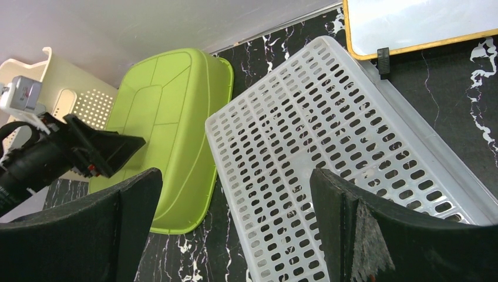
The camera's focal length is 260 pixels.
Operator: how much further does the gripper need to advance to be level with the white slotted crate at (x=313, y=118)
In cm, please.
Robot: 10.5 cm
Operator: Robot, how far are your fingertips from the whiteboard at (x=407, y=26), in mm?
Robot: 294 mm
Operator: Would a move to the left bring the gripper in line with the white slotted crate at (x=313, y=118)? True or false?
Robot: False
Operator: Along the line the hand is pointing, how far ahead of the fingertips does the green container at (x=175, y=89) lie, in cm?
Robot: 27.2 cm
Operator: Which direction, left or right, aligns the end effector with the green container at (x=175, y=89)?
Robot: Left
